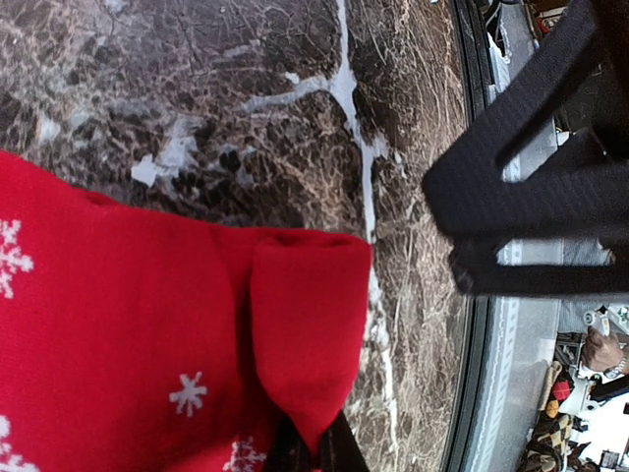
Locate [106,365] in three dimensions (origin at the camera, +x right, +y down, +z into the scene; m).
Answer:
(-0.041, 0.026, 0.057)

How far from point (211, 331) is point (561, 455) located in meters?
0.672

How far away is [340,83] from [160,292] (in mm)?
91

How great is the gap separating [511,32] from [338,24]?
389 mm

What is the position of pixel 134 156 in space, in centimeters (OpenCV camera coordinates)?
(-3.8, -1.8, 6.7)

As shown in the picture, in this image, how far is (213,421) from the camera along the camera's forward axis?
0.242 feet

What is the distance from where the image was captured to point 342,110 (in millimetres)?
111

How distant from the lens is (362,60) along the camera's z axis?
0.120m

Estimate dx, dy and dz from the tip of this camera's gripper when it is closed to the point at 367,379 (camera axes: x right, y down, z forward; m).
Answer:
(0.021, 0.000, 0.029)

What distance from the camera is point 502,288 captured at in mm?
91

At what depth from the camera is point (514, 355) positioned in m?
0.266

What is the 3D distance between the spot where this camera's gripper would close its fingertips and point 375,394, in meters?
0.043

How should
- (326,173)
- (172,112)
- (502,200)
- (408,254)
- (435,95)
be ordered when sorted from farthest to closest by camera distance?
(435,95), (408,254), (326,173), (172,112), (502,200)

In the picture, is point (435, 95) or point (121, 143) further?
point (435, 95)

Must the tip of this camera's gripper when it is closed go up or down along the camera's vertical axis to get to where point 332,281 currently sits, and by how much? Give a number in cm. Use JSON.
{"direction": "up", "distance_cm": 4.3}

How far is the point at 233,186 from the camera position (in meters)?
0.085

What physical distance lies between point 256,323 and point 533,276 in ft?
0.271

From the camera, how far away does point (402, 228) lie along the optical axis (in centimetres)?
13.4

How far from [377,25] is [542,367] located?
532 mm

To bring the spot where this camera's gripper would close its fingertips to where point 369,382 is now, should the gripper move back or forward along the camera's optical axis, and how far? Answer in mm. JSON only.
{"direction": "forward", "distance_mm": 30}

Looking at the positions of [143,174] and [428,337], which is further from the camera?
[428,337]

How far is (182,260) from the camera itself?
7.2 centimetres

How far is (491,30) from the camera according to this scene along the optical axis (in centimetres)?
26.0

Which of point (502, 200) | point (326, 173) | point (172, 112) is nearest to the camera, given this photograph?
point (502, 200)

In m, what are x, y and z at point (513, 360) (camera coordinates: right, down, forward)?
(0.198, 0.117, 0.266)

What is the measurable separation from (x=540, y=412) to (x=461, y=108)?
0.581m

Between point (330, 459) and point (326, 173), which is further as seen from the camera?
point (326, 173)
